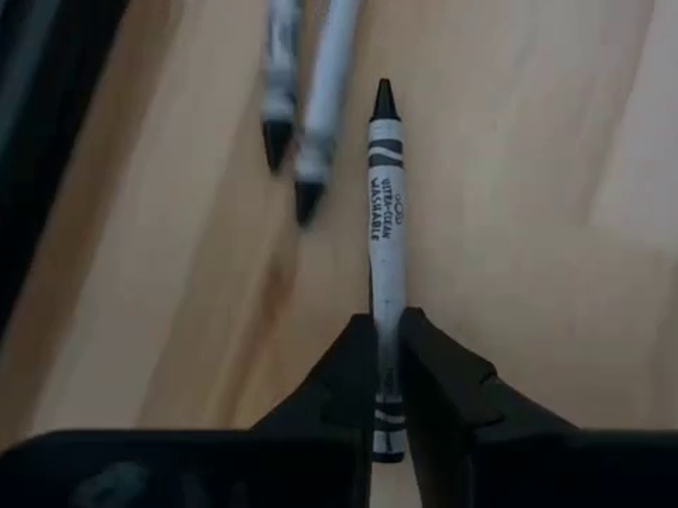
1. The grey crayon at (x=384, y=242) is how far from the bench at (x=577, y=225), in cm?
around 4.3 cm
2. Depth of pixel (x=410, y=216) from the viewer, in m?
around 0.104 m
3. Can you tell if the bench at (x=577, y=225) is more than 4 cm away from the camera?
yes
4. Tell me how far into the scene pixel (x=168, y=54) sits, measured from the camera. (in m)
around 0.113 m
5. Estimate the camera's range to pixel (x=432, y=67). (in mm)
around 106 mm
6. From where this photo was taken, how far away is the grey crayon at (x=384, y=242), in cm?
around 10.0 cm
